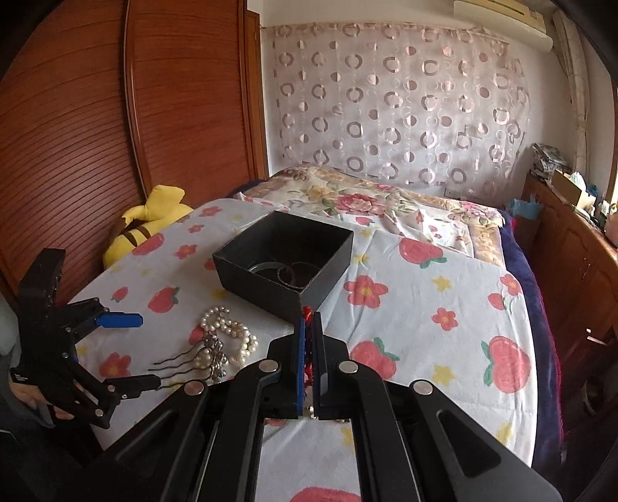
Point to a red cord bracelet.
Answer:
(307, 315)

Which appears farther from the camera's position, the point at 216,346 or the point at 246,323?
the point at 246,323

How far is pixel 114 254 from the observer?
53.6 cm

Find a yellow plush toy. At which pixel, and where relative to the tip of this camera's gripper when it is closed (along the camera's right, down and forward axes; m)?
(147, 220), offset (-0.551, -0.174, 0.544)

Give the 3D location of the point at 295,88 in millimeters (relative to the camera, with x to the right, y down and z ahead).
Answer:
(-112, -1579, 1768)

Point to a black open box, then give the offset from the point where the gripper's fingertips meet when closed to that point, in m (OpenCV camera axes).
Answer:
[286,263], offset (-0.031, -0.033, 0.202)

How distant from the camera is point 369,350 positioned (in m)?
0.227

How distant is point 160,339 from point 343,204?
1024 mm

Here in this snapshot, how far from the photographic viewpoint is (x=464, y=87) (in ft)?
3.829

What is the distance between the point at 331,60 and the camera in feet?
4.897

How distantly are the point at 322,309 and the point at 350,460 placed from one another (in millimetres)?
172

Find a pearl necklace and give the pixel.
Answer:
(228, 332)

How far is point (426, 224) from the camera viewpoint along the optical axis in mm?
929

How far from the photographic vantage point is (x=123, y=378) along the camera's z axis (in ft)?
0.446

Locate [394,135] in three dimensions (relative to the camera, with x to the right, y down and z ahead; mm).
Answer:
(727, -1046, 1701)

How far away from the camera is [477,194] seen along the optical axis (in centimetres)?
160.6

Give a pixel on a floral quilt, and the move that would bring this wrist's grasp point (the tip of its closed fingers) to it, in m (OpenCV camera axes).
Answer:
[367,201], offset (0.302, -0.339, 1.033)

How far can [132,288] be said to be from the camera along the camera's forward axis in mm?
305

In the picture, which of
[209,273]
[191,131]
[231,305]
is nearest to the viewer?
[231,305]

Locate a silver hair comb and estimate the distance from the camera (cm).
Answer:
(201, 359), 21.1 cm

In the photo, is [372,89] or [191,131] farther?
[372,89]

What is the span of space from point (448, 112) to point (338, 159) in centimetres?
109.8

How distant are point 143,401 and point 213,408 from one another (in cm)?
20.0
